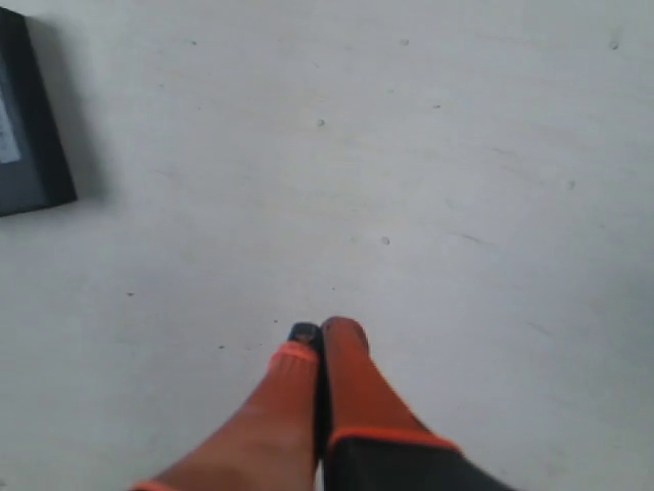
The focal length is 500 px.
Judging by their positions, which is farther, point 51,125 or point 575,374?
point 575,374

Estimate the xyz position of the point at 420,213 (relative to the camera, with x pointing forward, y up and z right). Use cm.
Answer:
(24.0, 0.5, 4.5)

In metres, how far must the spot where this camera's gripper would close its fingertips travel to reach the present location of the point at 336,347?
0.02

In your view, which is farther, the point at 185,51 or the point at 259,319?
the point at 259,319

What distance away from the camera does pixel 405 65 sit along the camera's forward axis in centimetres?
22.8

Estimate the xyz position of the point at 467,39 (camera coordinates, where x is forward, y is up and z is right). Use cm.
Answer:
(22.6, 8.2, 6.3)

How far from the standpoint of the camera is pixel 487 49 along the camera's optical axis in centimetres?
22.7

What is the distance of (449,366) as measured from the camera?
10.09 inches

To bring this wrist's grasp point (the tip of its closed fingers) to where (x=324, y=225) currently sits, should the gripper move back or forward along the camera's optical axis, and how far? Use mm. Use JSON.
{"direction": "forward", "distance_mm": 122}

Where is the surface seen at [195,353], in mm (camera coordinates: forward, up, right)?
(257, -66, -66)

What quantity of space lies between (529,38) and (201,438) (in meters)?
0.25

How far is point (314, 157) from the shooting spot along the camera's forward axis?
235mm

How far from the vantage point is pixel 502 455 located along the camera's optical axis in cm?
26.6

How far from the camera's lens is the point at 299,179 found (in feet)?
0.78

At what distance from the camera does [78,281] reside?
9.78 inches

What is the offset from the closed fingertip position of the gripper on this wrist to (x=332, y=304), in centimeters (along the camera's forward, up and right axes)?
(13.0, -0.8, 0.4)

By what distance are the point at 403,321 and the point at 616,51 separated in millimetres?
157

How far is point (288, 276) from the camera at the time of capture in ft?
0.81

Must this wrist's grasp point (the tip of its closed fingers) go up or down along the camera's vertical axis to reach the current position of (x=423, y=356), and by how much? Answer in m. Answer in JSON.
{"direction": "down", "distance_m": 0.035}

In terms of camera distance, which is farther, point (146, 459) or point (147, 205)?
point (146, 459)

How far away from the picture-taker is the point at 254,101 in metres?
0.23

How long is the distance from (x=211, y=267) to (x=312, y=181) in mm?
66

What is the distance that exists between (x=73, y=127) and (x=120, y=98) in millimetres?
26

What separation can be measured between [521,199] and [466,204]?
0.03m
